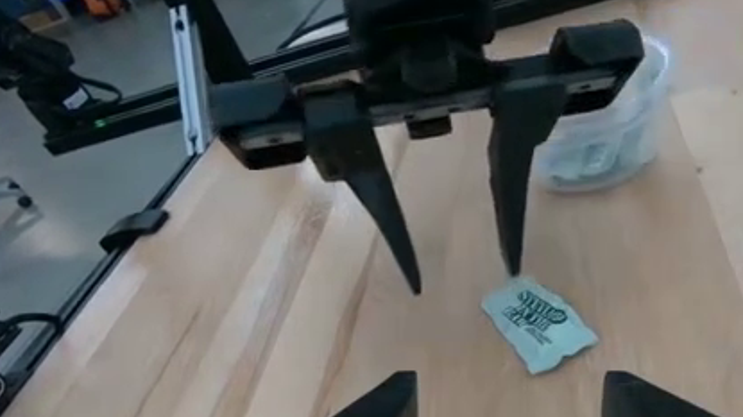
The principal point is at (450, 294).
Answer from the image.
- If the camera's axes are x right, y up, z backward, what are the coordinates of the round cup relative to the camera, in inches?
= [3.2, 3.4, -12.1]
- Where does the green sachet lie, in inches, relative to the point between the gripper's closed fingertips? Use camera axes x right, y up, z backward.
= [1.2, 0.1, -6.4]
